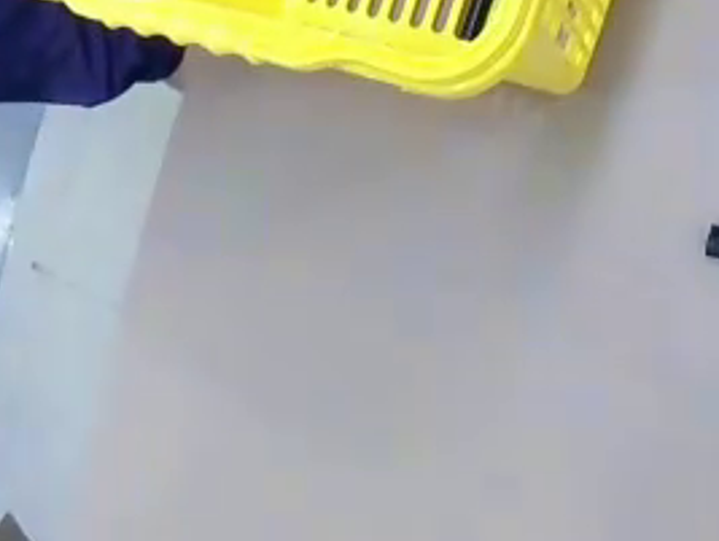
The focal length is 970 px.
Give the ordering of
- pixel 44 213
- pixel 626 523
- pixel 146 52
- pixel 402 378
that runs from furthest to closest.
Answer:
pixel 44 213 → pixel 146 52 → pixel 402 378 → pixel 626 523

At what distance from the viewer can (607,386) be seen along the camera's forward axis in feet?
1.53

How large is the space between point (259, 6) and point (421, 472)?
0.27 m

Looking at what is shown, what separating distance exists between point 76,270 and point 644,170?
150.8cm

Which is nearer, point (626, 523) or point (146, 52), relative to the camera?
point (626, 523)

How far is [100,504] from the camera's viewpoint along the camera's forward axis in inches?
23.99

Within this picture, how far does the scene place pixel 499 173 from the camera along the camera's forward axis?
1.636ft

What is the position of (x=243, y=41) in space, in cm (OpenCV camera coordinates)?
(-4.3, -8.1, 34.1)

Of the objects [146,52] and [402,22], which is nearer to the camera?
[402,22]

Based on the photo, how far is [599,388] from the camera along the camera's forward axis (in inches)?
18.48

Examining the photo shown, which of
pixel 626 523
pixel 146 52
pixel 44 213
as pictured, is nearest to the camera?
pixel 626 523

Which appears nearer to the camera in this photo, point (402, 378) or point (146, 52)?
point (402, 378)

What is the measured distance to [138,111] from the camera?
68.84 inches

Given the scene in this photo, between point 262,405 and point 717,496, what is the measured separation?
0.26 m

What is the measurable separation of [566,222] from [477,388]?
0.10 meters

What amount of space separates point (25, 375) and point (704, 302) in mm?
1660

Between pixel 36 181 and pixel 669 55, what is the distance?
1627 mm

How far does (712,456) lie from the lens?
44.2 cm

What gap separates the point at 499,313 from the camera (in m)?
0.49

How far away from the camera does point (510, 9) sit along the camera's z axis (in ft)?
0.97

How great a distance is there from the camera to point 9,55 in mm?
681

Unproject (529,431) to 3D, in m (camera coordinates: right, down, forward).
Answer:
(0.085, 0.082, 0.485)

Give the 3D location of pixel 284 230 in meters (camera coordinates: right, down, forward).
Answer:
(-0.044, -0.023, 0.554)
